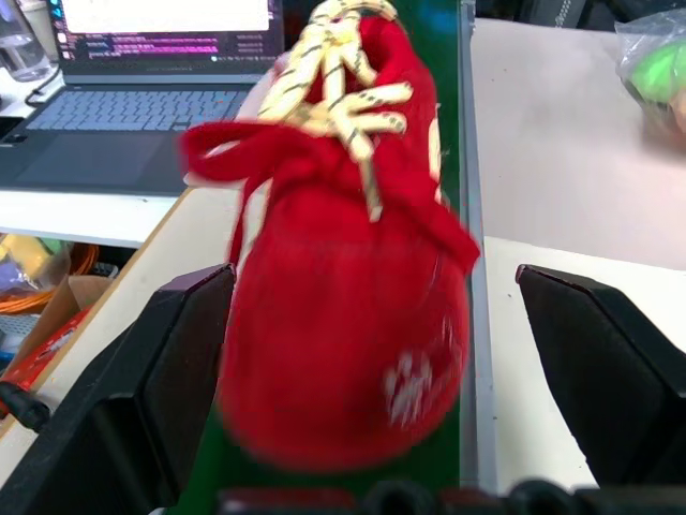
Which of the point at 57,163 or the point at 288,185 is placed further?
the point at 57,163

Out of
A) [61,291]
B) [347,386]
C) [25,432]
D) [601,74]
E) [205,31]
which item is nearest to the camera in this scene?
[347,386]

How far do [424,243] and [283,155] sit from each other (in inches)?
1.88

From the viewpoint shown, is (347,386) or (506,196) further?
(506,196)

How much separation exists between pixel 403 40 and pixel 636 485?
159 millimetres

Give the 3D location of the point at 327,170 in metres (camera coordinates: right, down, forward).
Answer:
(-0.005, -0.026, 0.124)

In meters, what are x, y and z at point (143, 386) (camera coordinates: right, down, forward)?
(-0.029, 0.018, 0.060)

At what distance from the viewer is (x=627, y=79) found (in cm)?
35.4

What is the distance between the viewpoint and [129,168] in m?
0.415

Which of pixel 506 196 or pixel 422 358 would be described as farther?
pixel 506 196

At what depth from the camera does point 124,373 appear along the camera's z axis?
62mm

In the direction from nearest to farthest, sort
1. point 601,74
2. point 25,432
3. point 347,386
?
point 347,386 < point 25,432 < point 601,74

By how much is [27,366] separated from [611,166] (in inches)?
29.13

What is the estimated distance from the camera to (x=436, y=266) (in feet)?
0.389

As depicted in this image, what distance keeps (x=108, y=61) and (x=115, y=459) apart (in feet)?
1.935

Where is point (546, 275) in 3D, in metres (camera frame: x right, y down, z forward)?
(0.046, 0.004, 0.096)

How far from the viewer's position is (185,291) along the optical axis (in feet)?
0.258

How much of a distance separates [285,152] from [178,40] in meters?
0.477

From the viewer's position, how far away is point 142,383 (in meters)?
0.061

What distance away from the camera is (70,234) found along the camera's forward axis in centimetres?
37.8

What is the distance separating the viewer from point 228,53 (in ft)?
1.639

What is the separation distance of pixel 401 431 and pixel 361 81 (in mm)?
113

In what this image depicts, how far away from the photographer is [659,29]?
35.0cm
